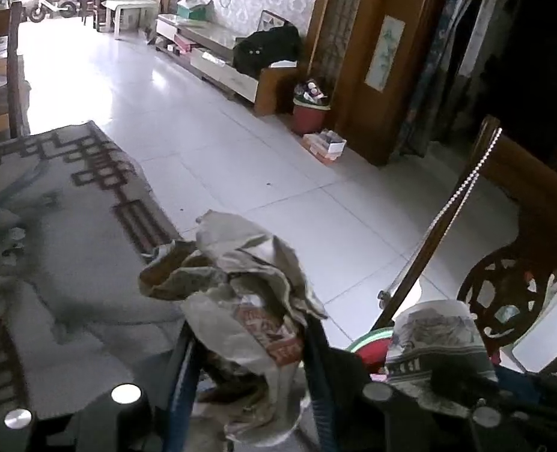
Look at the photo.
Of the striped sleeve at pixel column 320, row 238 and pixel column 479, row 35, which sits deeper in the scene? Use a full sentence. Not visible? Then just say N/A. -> N/A
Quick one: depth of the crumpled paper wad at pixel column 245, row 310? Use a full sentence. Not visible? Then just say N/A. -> From where the picture was taken, the crumpled paper wad at pixel column 245, row 310 is about 0.103 metres away.
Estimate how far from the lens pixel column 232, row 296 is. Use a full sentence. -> In this image, the depth of pixel column 232, row 296 is roughly 0.108 metres.
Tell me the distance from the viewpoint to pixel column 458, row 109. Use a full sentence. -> Pixel column 458, row 109 lies at roughly 2.941 metres from the camera.
